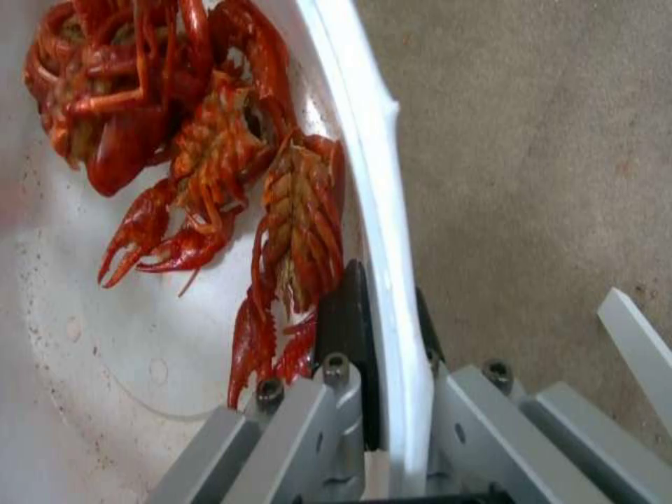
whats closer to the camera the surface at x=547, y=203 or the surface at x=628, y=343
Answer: the surface at x=628, y=343
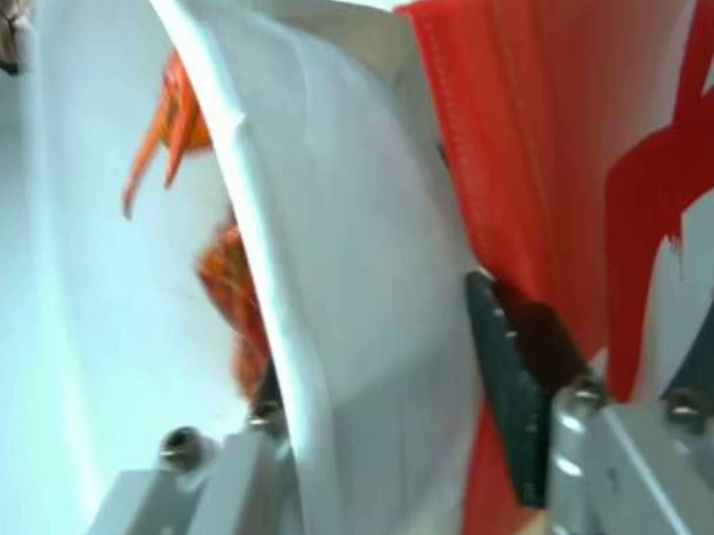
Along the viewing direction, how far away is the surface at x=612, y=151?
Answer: 165 millimetres
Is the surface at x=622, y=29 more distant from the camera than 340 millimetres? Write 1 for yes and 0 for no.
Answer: 0
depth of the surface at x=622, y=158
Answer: 170 millimetres
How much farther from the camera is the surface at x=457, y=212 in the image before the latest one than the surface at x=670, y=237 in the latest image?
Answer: 488 millimetres
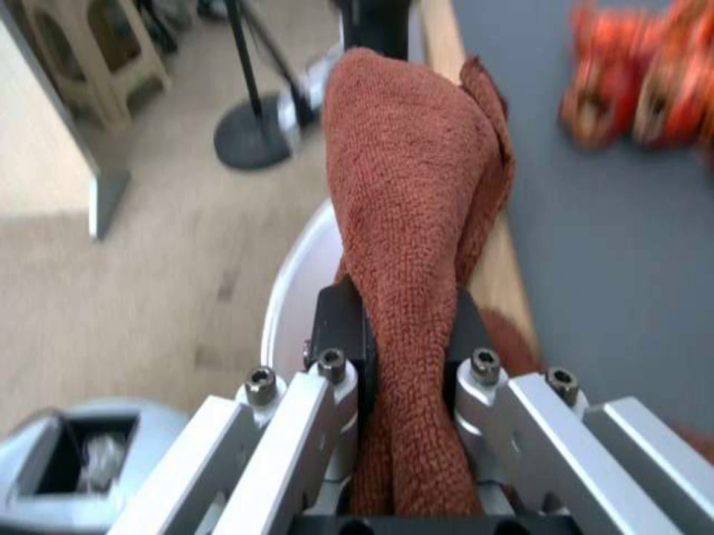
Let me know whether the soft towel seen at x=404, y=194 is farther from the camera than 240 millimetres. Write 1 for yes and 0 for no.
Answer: 0
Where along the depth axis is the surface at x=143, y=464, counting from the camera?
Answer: 601 millimetres
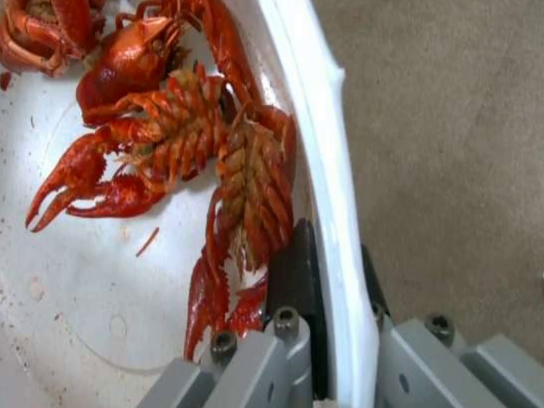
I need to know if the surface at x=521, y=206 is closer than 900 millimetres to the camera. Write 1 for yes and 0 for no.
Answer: 1
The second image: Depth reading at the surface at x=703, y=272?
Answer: 247 millimetres
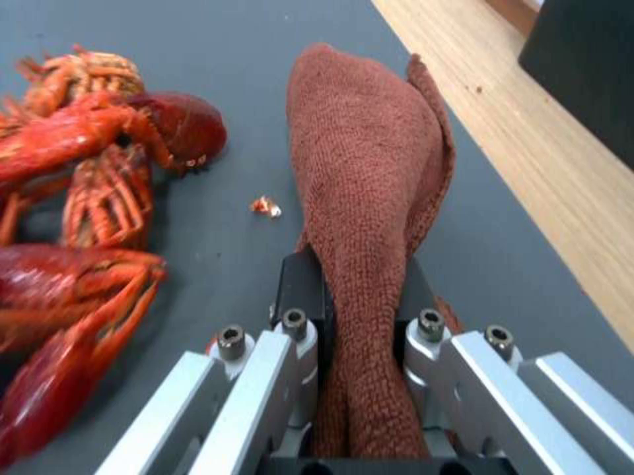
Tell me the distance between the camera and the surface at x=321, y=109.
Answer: 132 millimetres
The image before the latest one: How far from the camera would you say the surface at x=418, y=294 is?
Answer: 701 millimetres
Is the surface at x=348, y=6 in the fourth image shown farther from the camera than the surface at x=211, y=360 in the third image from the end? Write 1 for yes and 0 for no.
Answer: 0
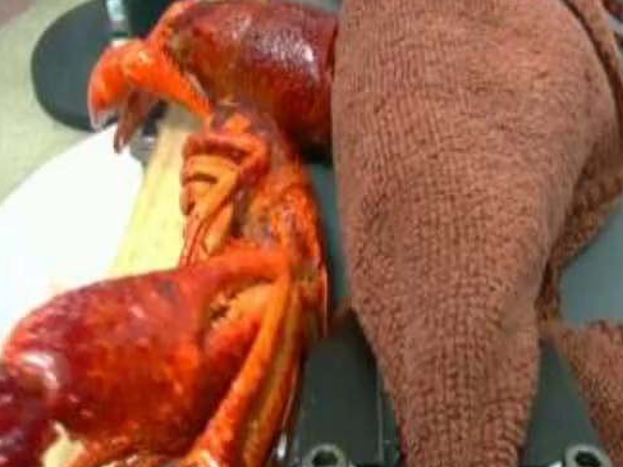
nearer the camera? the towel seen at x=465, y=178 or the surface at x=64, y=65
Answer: the towel seen at x=465, y=178
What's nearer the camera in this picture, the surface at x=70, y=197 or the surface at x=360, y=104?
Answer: the surface at x=360, y=104
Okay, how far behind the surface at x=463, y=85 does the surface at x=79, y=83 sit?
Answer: 1210 millimetres
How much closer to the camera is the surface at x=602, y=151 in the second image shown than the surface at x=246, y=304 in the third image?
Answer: 859 millimetres
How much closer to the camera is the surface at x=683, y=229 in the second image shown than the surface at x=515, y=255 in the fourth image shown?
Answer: 404 millimetres
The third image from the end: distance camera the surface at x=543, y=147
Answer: 574 millimetres
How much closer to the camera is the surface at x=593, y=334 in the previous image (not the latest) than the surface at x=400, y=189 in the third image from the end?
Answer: 504 millimetres
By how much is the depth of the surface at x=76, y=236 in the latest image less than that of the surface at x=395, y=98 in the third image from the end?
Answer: 369 millimetres
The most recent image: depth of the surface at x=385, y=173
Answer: 122 millimetres
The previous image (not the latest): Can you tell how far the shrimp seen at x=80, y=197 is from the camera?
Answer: 143 millimetres
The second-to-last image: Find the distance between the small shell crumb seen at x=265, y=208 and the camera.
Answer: 172 millimetres
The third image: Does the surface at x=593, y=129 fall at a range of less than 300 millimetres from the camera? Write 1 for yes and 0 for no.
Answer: 1
